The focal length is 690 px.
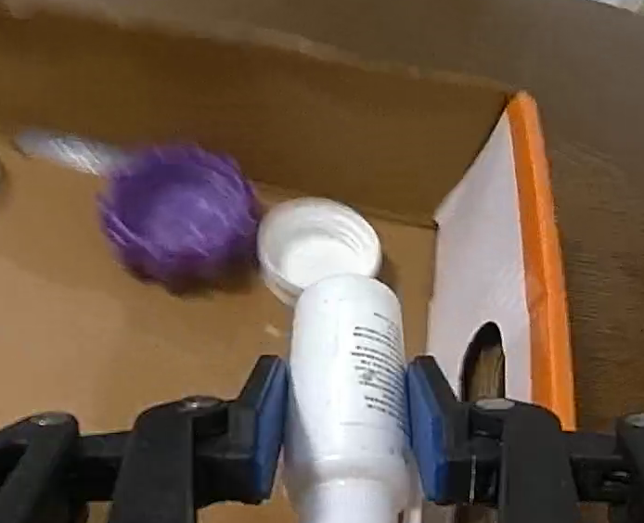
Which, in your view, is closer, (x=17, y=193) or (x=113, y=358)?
(x=113, y=358)

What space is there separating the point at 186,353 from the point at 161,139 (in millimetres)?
88

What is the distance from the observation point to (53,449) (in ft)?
0.27

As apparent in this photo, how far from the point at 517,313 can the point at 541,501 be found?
0.341ft

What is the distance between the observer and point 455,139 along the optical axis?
0.778 feet

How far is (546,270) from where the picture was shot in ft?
0.54

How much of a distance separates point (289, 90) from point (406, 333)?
0.09 metres

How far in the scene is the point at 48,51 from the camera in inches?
9.25

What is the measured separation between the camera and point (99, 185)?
0.847 feet

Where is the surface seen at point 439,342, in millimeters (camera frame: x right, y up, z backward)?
(38, -27, -224)

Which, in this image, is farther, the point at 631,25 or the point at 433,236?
the point at 631,25

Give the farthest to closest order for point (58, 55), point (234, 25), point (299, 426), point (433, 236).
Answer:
point (234, 25)
point (433, 236)
point (58, 55)
point (299, 426)

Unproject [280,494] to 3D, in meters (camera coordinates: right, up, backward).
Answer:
(-0.012, -0.067, -0.190)

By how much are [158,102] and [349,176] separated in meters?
0.08

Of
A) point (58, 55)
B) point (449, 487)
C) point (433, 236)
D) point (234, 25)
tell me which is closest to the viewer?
point (449, 487)

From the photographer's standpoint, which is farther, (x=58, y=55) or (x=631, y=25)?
(x=631, y=25)

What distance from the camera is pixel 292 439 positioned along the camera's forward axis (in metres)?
0.12

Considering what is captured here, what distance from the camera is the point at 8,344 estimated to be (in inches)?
8.17

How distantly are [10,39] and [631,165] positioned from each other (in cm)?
29.2

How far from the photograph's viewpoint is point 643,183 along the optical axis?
0.32 metres

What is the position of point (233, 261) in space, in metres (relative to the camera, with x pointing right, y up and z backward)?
(-0.031, 0.000, -0.242)

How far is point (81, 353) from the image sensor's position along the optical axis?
210mm

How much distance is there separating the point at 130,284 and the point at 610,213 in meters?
0.21
